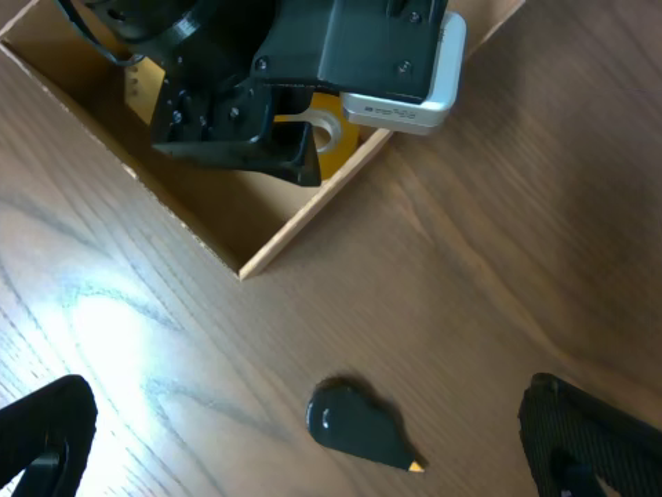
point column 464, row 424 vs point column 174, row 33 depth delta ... 8 inches.
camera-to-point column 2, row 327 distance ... 12 inches.
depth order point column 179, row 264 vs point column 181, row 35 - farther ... Point column 179, row 264.
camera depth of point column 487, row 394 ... 14 inches.
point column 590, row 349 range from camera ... 14 inches.
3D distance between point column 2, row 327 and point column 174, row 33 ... 11 inches.
